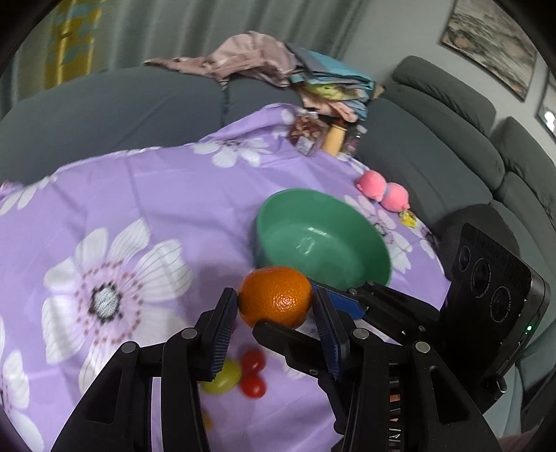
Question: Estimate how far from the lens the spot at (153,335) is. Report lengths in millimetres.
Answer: 194mm.

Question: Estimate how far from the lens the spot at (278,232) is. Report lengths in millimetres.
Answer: 341mm.

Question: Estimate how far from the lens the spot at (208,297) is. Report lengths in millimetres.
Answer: 241mm.

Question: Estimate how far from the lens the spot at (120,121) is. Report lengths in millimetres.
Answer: 361mm.

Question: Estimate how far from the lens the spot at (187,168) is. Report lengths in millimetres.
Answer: 409mm.

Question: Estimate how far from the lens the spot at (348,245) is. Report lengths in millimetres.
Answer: 364mm.

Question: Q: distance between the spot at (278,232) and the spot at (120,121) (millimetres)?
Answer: 475mm.

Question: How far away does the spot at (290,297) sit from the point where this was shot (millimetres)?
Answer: 108mm.

